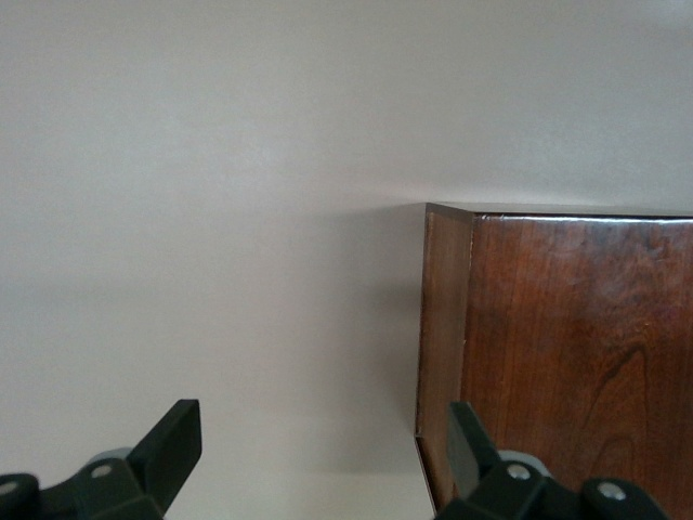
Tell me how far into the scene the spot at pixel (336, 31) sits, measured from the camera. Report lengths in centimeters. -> 52.6cm
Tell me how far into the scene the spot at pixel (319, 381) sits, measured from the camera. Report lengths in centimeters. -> 60.8cm
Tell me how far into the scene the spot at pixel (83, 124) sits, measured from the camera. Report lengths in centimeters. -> 54.3cm
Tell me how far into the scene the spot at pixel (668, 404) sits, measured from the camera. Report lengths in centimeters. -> 38.6cm
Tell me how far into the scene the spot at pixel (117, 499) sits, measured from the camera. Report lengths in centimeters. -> 9.3cm
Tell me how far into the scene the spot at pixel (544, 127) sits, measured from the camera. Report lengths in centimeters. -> 54.8cm
